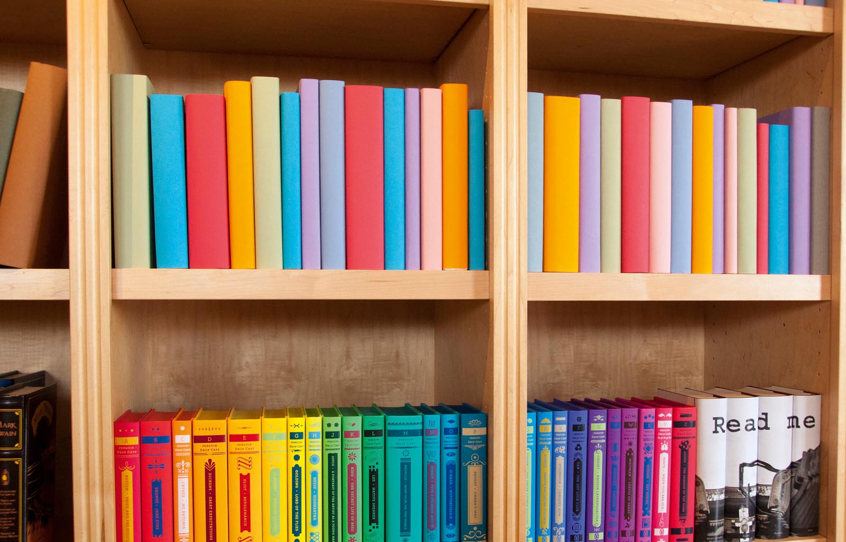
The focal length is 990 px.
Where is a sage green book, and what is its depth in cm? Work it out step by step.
Pixel: (132, 170)
Opposite edges: (129, 74), (134, 267)
Span in the image = √((134 - 129)² + (267 - 74)²) = 193 px
True span ≈ 23.1 cm
Depth = focal length × true span / span in the image = 990 × 23.1 / 193 = 118.5 cm
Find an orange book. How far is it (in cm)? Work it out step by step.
Pixel: (454, 174)
Opposite edges: (454, 83), (456, 268)
Span in the image = √((456 - 454)² + (268 - 83)²) = 185 px
True span ≈ 23.4 cm
Depth = focal length × true span / span in the image = 990 × 23.4 / 185 = 125.2 cm
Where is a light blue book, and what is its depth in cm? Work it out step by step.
Pixel: (332, 176)
Opposite edges: (331, 81), (332, 268)
Span in the image = √((332 - 331)² + (268 - 81)²) = 187 px
True span ≈ 23.1 cm
Depth = focal length × true span / span in the image = 990 × 23.1 / 187 = 122.3 cm
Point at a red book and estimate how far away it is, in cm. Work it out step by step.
Pixel: (364, 178)
Opposite edges: (362, 84), (366, 268)
Span in the image = √((366 - 362)² + (268 - 84)²) = 184 px
True span ≈ 22.8 cm
Depth = focal length × true span / span in the image = 990 × 22.8 / 184 = 122.7 cm
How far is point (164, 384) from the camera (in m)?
1.46
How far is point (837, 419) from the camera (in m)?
1.33
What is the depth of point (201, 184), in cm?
120.6
